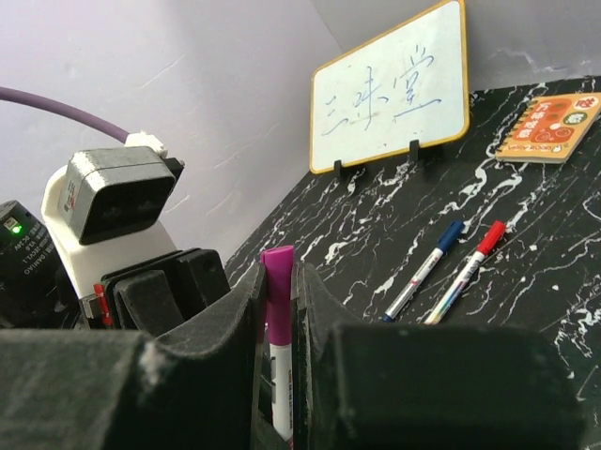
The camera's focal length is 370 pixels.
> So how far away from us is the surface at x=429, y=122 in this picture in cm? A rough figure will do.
52 centimeters
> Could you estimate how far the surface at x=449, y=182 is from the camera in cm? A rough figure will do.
48 centimeters
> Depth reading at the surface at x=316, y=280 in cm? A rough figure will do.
12 centimeters
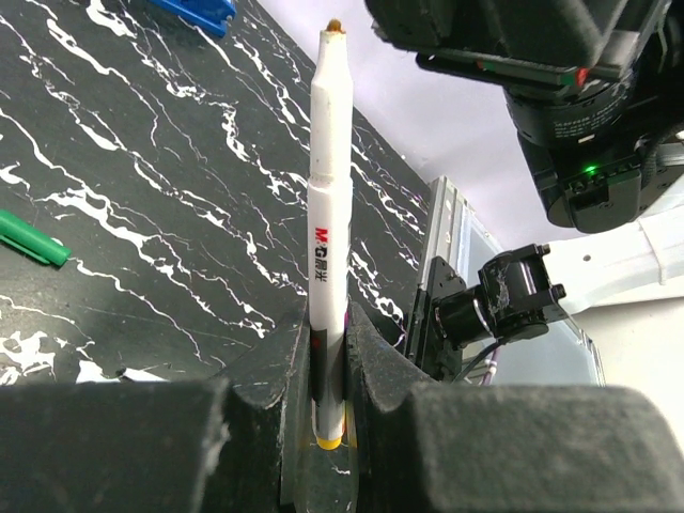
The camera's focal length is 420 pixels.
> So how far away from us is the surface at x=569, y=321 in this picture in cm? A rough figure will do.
88 centimeters
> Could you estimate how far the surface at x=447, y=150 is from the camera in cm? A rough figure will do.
67 centimeters
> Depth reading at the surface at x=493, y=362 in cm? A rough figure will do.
55 centimeters
